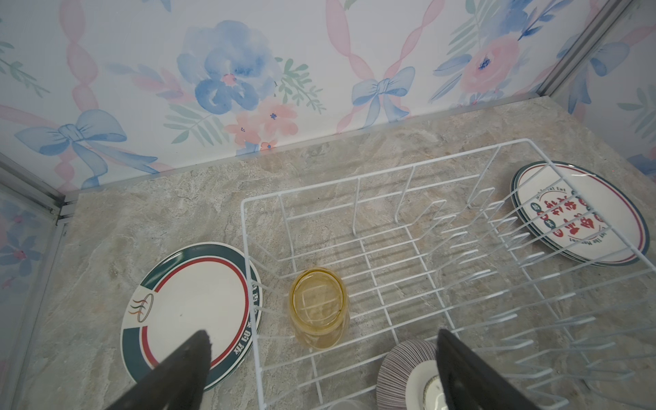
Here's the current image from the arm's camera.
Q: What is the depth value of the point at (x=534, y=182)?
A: 17.4 in
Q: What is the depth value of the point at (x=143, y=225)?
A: 15.8 in
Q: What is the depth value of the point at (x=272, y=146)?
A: 20.3 in
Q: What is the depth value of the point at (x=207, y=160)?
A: 19.5 in
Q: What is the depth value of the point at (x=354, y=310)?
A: 13.3 in
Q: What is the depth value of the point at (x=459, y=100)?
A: 23.2 in
